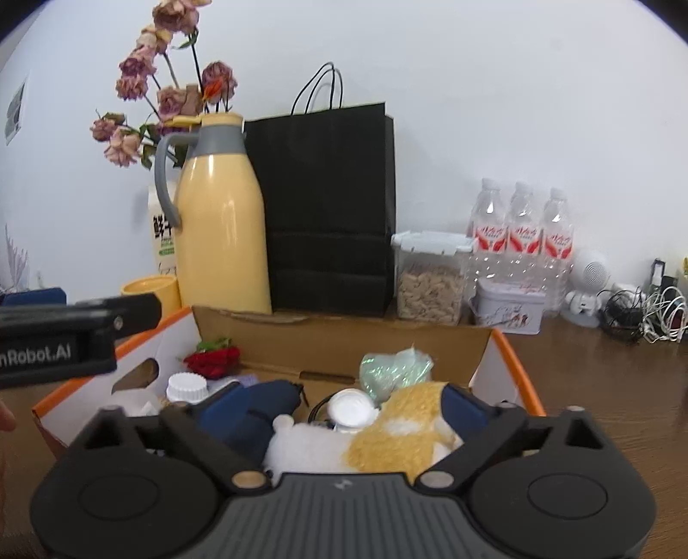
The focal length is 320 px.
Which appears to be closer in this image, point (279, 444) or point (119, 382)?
point (279, 444)

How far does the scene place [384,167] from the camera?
0.421 m

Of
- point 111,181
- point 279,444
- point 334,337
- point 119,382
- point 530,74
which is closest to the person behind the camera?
point 279,444

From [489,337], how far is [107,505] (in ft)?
1.000

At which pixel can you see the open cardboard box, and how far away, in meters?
(344, 340), 0.314 meters

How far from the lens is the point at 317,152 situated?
453mm

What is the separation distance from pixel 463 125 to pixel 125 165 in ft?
1.994

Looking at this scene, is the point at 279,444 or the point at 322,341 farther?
the point at 322,341

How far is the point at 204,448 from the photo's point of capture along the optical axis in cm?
6.5

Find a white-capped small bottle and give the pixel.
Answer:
(350, 408)

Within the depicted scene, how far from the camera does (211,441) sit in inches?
2.68

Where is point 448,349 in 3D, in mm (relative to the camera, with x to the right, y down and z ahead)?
(99, 38, 295)

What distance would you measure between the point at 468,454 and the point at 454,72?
611 millimetres

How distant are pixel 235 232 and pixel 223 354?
0.579 ft

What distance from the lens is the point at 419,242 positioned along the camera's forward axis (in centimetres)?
42.7

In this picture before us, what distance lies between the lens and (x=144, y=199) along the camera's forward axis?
69.7 centimetres

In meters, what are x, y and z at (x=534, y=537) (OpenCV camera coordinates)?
(0.031, 0.037, 0.035)

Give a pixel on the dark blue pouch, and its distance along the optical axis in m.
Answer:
[266, 408], 0.210 m

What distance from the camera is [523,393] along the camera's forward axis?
0.619ft

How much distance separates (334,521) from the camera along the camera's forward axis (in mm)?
45
